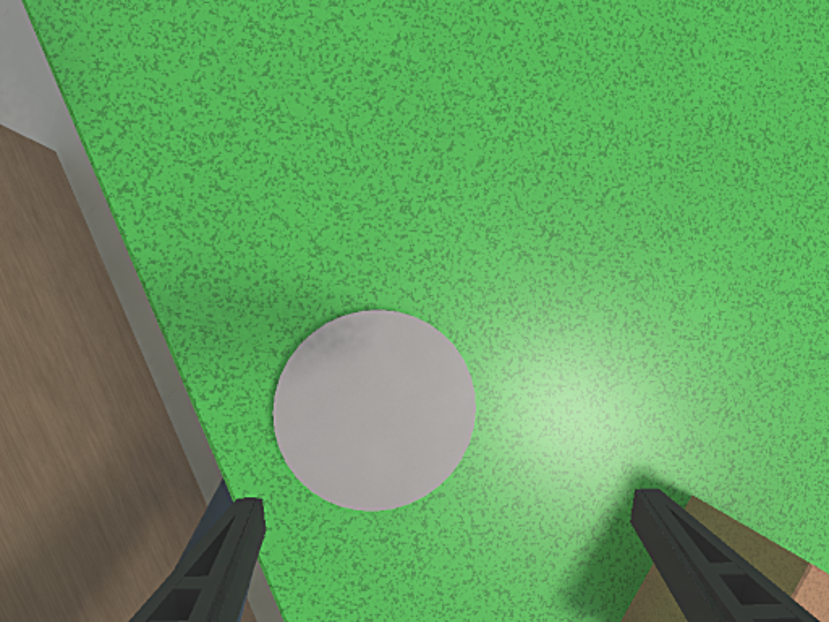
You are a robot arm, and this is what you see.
1. How far should the fingers shift up or down, in the wrist frame, to be in line with the spot at pixel 675,7 (cm)? Format: JSON Count down as positive.
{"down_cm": -13.2}
2. How far is the spot at pixel 180,253 displaced vertically from the end effector's aim, in the end effector frame (cm)? Format: JSON Positive means down.
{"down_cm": -3.2}
3. Tell me whether the hand should shift up or down, as the wrist camera sees it, to point at the spot at pixel 828,185. Format: JSON
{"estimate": "up"}
4. The spot at pixel 828,185, left or right of the fingertips, and how much (cm)? Format: JSON Positive means right.
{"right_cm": 20.0}
5. what's the forward distance to the coaster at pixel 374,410 from the fingertips along the gripper's pointing direction
In cm, please. Format: JSON
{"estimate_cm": 10.7}
6. How far should you strafe to line up with the coaster (cm)? Format: JSON Positive means right.
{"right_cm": -2.2}
7. Still short of the spot at pixel 828,185 after the jaws advance 23 cm straight ahead? Format: JSON
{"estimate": false}
